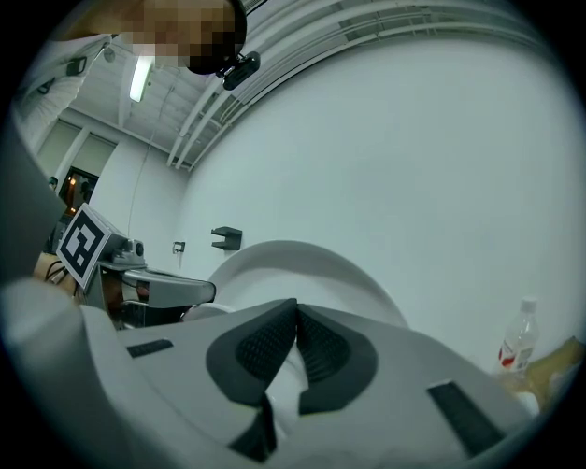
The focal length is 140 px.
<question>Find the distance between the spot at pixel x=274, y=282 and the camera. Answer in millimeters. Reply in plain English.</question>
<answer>The range from the camera to the spot at pixel x=274, y=282 is 198 millimeters.</answer>
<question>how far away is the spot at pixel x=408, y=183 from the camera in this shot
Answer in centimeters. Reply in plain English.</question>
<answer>From the viewpoint of this photo, the spot at pixel x=408, y=183 is 28.9 centimeters away.</answer>
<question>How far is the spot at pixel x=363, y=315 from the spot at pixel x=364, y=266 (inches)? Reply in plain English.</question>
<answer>A string stretched from the spot at pixel x=363, y=315 to the spot at pixel x=364, y=266 would measure 8.8 inches.</answer>
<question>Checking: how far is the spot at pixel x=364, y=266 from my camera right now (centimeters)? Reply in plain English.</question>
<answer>The camera is separated from the spot at pixel x=364, y=266 by 32.0 centimeters.</answer>
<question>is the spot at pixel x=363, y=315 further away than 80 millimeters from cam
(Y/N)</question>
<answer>Y</answer>
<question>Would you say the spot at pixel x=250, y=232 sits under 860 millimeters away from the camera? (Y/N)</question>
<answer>Y</answer>
